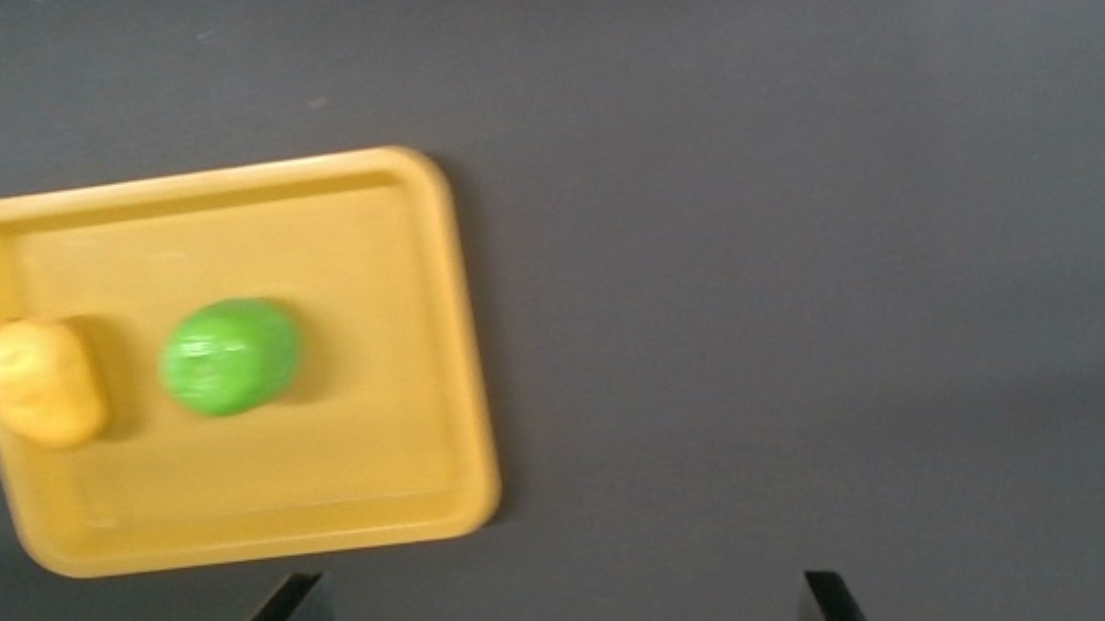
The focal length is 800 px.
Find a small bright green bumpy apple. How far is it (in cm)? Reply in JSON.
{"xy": [230, 359], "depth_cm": 48.0}
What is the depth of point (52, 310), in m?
0.537
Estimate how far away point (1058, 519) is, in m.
0.565
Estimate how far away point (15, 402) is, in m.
0.495
